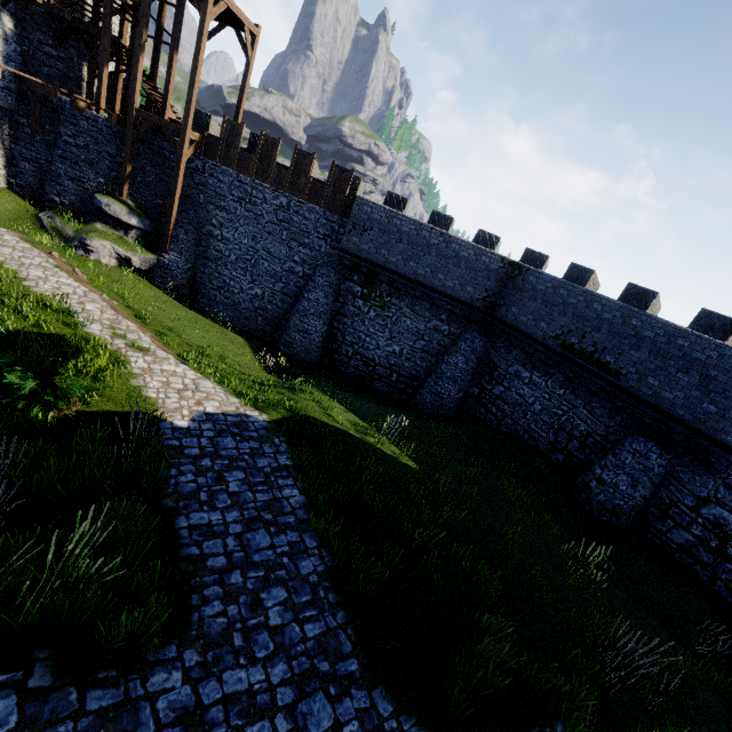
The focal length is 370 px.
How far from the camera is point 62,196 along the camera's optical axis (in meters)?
19.3

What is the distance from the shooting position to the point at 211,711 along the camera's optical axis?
4426 millimetres

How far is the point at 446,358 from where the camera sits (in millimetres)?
18609

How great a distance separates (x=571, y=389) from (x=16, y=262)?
2122cm

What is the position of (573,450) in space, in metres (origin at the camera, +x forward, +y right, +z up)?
(14.72, 8.35, -3.38)

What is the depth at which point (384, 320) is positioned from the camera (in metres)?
19.6

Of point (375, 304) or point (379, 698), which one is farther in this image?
point (375, 304)

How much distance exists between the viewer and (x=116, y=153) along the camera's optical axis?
19062 mm

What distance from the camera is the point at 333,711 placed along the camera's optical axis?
497cm

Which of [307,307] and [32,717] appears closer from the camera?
[32,717]

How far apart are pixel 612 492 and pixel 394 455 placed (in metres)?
7.73

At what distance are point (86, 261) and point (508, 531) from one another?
64.1ft

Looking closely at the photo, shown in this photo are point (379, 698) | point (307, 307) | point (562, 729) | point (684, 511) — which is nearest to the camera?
point (379, 698)

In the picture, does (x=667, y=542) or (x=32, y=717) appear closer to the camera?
(x=32, y=717)

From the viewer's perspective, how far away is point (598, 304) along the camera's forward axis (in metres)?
14.0

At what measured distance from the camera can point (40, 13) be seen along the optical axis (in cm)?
1856

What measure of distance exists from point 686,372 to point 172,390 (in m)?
15.6

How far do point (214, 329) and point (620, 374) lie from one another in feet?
57.4

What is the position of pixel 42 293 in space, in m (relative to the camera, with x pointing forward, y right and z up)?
(11.64, -10.28, 2.31)

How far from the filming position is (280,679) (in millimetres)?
5066

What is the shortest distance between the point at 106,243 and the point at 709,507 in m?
27.1

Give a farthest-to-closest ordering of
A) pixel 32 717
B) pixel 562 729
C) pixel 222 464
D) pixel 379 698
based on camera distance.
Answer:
pixel 222 464 → pixel 562 729 → pixel 379 698 → pixel 32 717

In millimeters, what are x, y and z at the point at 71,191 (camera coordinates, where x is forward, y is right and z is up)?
(19234, -15478, 9166)
